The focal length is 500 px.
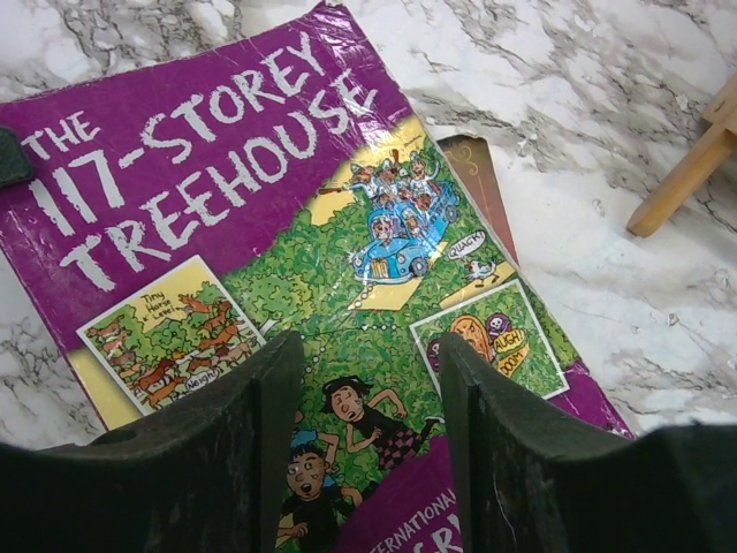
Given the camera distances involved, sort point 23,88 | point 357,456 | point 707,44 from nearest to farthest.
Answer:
point 357,456 → point 23,88 → point 707,44

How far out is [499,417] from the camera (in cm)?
8.2

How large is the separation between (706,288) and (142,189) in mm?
306

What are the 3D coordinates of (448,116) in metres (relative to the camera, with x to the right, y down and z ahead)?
(0.051, -0.101, 0.315)

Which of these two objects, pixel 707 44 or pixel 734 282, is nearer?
pixel 734 282

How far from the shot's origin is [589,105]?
1.052 ft

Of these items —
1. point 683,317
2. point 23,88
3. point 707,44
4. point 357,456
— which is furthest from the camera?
point 707,44

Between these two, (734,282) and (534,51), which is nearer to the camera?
(734,282)

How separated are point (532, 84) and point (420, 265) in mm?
224

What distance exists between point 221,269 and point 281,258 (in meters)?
0.019

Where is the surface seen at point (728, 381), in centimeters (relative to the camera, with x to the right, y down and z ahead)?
(20.7, 6.1, 27.6)

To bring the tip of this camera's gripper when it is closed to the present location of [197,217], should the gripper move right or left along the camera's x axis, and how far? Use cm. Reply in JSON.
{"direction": "left", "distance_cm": 5.3}

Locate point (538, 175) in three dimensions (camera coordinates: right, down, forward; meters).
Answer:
(0.106, -0.063, 0.306)

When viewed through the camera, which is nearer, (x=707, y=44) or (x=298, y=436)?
(x=298, y=436)

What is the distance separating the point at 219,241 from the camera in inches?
6.25

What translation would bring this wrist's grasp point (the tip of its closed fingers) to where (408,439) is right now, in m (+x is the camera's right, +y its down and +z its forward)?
(0.013, 0.031, 0.003)

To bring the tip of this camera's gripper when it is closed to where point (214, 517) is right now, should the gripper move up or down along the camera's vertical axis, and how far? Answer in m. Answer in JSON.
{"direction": "down", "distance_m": 0.017}

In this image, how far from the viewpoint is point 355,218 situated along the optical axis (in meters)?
0.162

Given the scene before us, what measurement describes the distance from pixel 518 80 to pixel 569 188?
81 mm

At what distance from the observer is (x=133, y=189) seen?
0.158m

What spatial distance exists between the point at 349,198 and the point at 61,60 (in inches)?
10.37

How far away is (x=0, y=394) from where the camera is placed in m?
0.263

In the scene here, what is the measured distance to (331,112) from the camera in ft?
0.551

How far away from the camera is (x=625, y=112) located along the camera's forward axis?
0.321m

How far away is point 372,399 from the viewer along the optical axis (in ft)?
0.503

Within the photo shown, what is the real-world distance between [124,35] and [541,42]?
273mm

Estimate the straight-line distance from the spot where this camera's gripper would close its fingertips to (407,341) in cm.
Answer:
1.4
